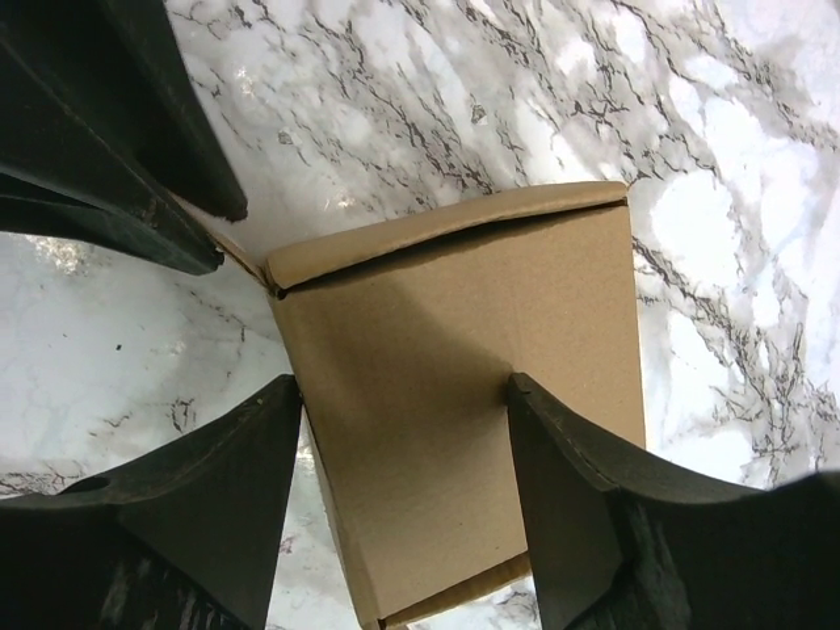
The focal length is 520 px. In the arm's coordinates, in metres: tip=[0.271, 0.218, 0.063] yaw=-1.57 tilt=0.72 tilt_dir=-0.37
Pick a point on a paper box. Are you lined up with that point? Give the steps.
Paper box: at (410, 315)
Spot straight below the gripper: (402, 385)
Gap right in the image ≈ -0.002 m
Gap up in the image ≈ 0.024 m
Image right, in the arm's axes = (cos(yaw), sin(yaw)) = (cos(-1.57), sin(-1.57)) = (0.001, -1.000)
Image up, in the arm's axes = (-sin(yaw), cos(yaw)) = (1.000, 0.001)
Move = gap right × image right + gap up × image up = -0.002 × (0.001, -1.000) + 0.024 × (1.000, 0.001) = (0.024, 0.002) m
New position = tip + move = (0.271, 0.218) + (0.024, 0.002) = (0.295, 0.220) m
Distance to move = √(0.024² + 0.002²) = 0.024 m
Lined up (within 0.02 m)? 0.024 ≥ 0.02, so no
